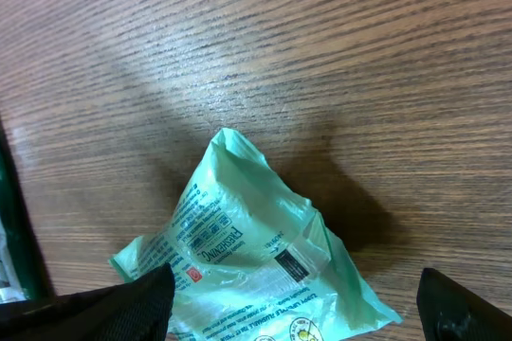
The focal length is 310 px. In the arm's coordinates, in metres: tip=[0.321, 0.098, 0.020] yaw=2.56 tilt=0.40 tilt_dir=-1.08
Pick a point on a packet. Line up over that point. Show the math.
Packet: at (272, 287)
Going straight down, the gripper lands at: (295, 281)
Gap right in the picture ≈ -0.008 m
Gap up in the picture ≈ -0.004 m
Picture right, in the arm's axes = (cos(yaw), sin(yaw)) = (cos(2.56), sin(2.56)) = (-0.836, 0.549)
Picture up, in the arm's axes = (-sin(yaw), cos(yaw)) = (-0.549, -0.836)
Move = gap right × picture right + gap up × picture up = -0.008 × (-0.836, 0.549) + (-0.004) × (-0.549, -0.836) = (0.009, -0.001) m
Goal = tip + move = (0.321, 0.098) + (0.009, -0.001) = (0.330, 0.097) m
Length of the move = √(0.009² + (-0.001)²) = 0.009 m
Lined up to begin with (within 0.02 m)? 0.009 < 0.02, so yes
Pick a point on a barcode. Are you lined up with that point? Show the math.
Barcode: at (284, 259)
Going straight down, the gripper lands at: (295, 281)
Gap right in the picture ≈ -0.003 m
Gap up in the picture ≈ 0.008 m
Picture right, in the arm's axes = (cos(yaw), sin(yaw)) = (cos(2.56), sin(2.56)) = (-0.836, 0.549)
Picture up, in the arm's axes = (-sin(yaw), cos(yaw)) = (-0.549, -0.836)
Move = gap right × picture right + gap up × picture up = -0.003 × (-0.836, 0.549) + 0.008 × (-0.549, -0.836) = (-0.002, -0.008) m
Goal = tip + move = (0.321, 0.098) + (-0.002, -0.008) = (0.319, 0.090) m
Length of the move = √((-0.002)² + (-0.008)²) = 0.008 m
Lined up (within 0.02 m)? 0.008 < 0.02, so yes
